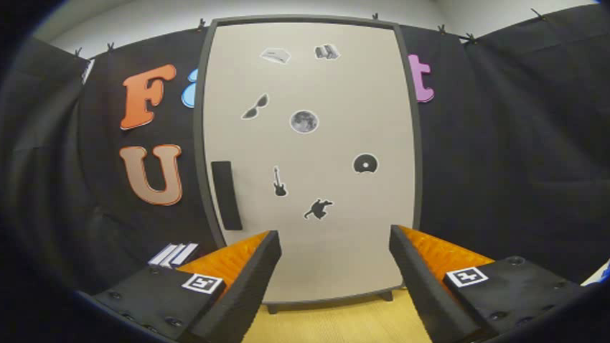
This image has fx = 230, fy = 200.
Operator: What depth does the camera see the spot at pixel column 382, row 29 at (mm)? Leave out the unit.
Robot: 362
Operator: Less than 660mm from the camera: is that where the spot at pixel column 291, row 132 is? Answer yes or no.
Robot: Yes.
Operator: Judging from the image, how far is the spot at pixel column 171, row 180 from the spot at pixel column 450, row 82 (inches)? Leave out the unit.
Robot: 53.2
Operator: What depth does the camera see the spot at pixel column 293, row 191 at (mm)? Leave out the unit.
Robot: 392
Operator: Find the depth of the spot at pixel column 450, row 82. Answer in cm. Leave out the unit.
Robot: 92.2
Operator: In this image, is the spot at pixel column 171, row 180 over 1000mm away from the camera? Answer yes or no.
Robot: No.
